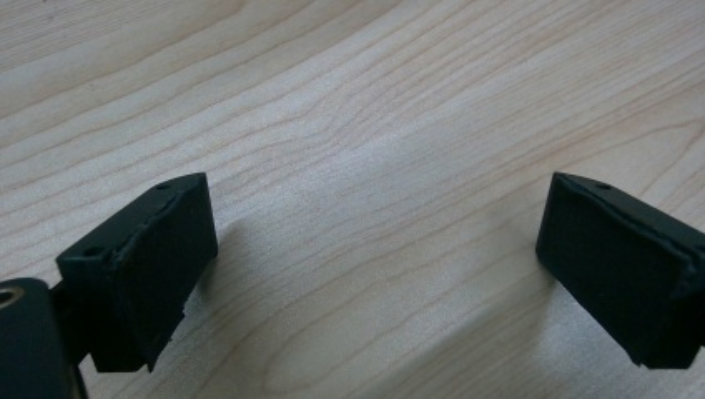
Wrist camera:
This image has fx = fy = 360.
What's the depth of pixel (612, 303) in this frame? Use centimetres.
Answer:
7.1 cm
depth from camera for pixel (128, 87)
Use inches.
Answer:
4.8 in
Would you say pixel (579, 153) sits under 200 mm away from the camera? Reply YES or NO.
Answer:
YES
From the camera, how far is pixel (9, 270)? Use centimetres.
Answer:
9.9 cm
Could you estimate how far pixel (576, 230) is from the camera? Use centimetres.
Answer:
7.9 cm
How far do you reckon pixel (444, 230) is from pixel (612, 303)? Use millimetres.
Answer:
43 mm
